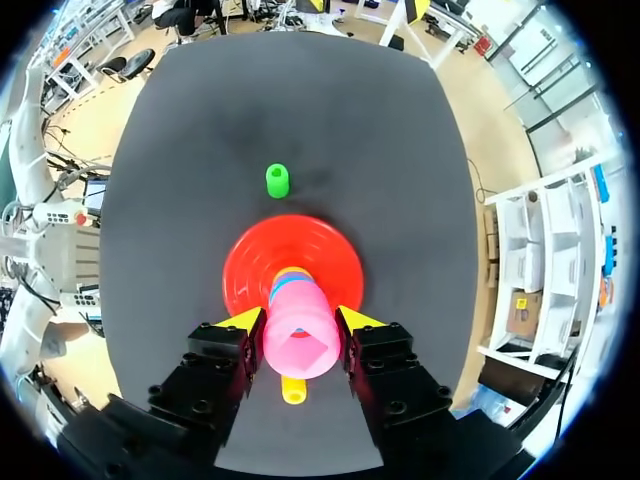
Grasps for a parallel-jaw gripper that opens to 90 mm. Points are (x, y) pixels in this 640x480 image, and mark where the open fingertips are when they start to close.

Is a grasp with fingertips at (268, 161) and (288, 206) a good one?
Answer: Yes

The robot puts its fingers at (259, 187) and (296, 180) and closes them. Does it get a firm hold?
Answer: Yes

